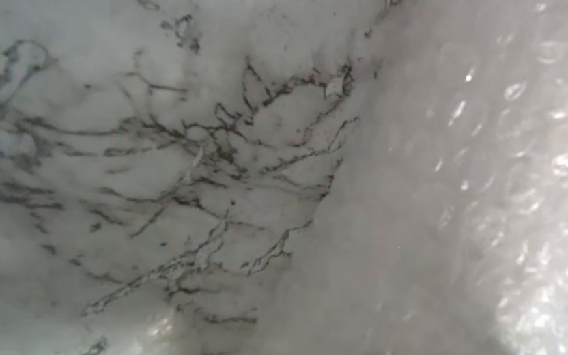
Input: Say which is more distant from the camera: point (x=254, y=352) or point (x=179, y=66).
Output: Comparing point (x=254, y=352) with point (x=179, y=66), the object at greater depth is point (x=254, y=352).
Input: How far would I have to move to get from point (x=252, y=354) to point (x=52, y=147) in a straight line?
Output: The distance from point (x=252, y=354) to point (x=52, y=147) is 3 in.
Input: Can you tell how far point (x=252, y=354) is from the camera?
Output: In this image, the depth of point (x=252, y=354) is roughly 5 in.
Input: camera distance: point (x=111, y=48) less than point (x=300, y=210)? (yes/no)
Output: yes
